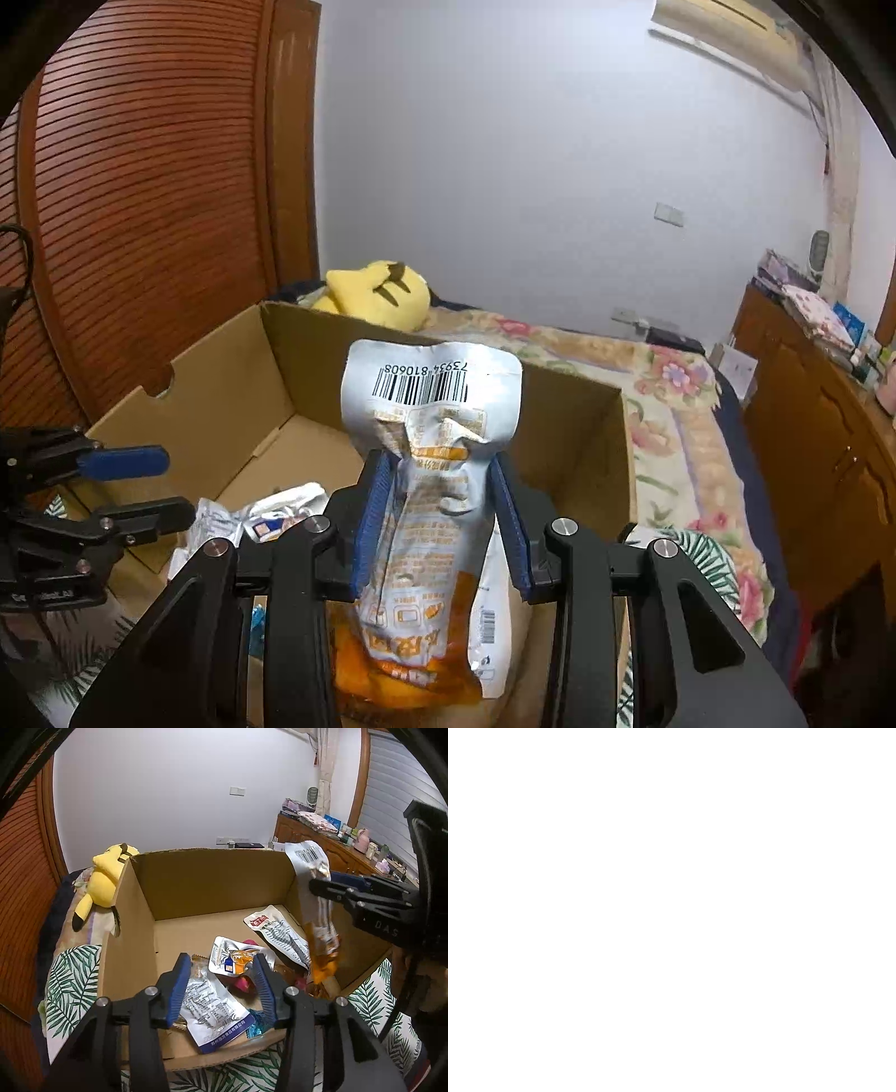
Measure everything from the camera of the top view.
The scene depth at the barcode located at [422, 385] is 0.127 m.
The distance from the camera to the surface at [440, 270] is 1.901 m.
From the look of it, the bed located at [678, 414] is 0.767 m from the camera.
From where the picture was taken, the surface at [297, 123] is about 1.390 m away.
The distance of the barcode located at [422, 385] from the bed located at [678, 414] is about 0.924 m.
